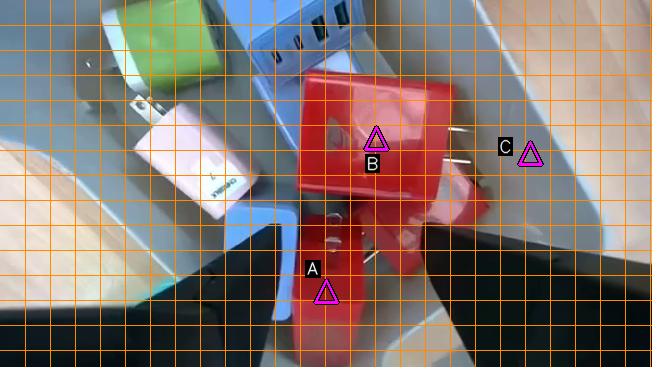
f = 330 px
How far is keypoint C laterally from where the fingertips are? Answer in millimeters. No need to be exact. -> right: 65 mm
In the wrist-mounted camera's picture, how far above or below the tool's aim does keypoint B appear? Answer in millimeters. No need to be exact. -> up: 28 mm
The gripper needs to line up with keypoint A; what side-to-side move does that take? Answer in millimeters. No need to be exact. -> left: 10 mm
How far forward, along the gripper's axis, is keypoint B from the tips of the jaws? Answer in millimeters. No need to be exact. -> roughly 24 mm
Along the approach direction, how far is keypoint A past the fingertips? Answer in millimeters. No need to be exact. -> roughly 7 mm
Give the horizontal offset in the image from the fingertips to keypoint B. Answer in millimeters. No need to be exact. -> right: 8 mm
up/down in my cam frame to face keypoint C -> up
